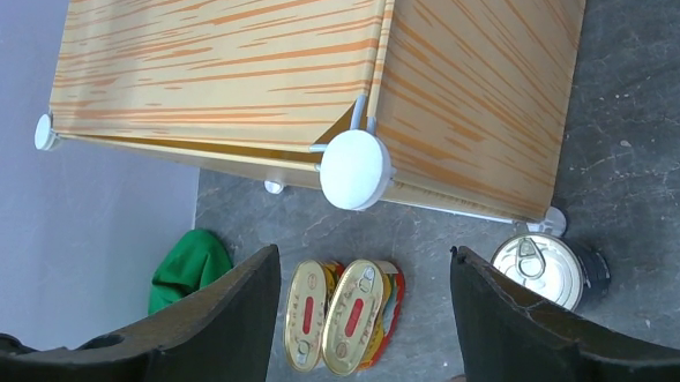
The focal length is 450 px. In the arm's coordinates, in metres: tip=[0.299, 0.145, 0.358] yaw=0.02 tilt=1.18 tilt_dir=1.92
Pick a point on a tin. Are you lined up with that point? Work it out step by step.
Tin: at (314, 283)
Going straight down, the gripper lands at: (566, 276)
Offset right in the image ≈ -0.325 m
Offset up in the image ≈ 0.001 m
Image right, in the arm's axes = (cos(yaw), sin(yaw)) = (cos(0.02), sin(0.02)) = (1.000, 0.020)
Image up, in the arm's axes = (-sin(yaw), cos(yaw)) = (-0.020, 1.000)
Move = offset right × image right + offset up × image up = -0.325 × (1.000, 0.020) + 0.001 × (-0.020, 1.000) = (-0.325, -0.006) m
New position = tip + move = (0.299, 0.145) + (-0.325, -0.006) = (-0.026, 0.139) m
Length of the move = √((-0.325)² + (-0.006)²) = 0.325 m
Lined up (within 0.02 m)? 0.325 ≥ 0.02, so no
